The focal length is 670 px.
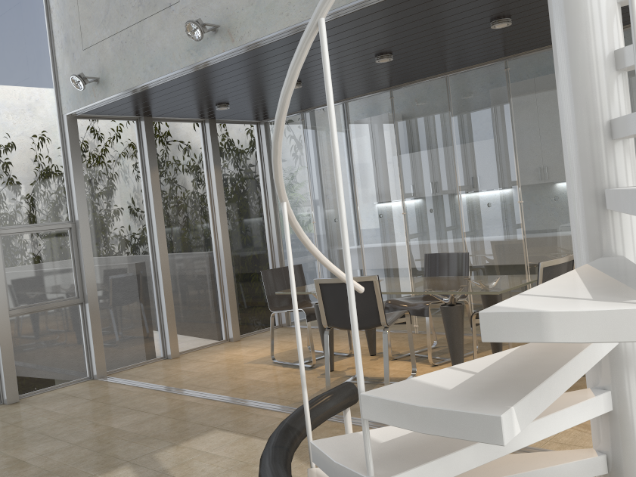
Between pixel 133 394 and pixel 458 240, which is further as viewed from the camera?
pixel 458 240

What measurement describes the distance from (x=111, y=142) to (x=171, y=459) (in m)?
4.02

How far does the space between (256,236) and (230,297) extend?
945 millimetres

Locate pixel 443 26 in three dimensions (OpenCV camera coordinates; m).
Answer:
(0.93, -1.56, 4.98)

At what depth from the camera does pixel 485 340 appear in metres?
1.30

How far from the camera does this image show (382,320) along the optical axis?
5.08 m

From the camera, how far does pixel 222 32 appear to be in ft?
16.3

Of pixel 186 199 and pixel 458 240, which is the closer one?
pixel 458 240

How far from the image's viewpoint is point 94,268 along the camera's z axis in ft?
22.1

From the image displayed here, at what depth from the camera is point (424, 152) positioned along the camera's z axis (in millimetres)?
7117

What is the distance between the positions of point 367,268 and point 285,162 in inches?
69.7

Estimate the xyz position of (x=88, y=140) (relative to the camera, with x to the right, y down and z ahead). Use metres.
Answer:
(-2.40, -1.03, 6.90)

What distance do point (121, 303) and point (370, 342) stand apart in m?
2.68

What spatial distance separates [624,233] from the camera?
1999mm

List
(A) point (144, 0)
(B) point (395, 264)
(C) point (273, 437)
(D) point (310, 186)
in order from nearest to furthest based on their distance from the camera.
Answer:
(C) point (273, 437)
(A) point (144, 0)
(B) point (395, 264)
(D) point (310, 186)

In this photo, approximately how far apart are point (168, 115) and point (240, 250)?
1.95 meters

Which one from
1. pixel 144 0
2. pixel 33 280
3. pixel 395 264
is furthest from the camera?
pixel 395 264

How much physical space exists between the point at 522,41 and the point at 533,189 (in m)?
1.38

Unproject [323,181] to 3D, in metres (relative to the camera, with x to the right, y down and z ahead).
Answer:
(0.06, -0.69, 8.08)

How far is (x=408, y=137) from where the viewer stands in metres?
7.21

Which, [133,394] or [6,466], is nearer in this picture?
[6,466]

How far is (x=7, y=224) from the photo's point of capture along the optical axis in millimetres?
6232

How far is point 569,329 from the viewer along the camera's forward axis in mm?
1216
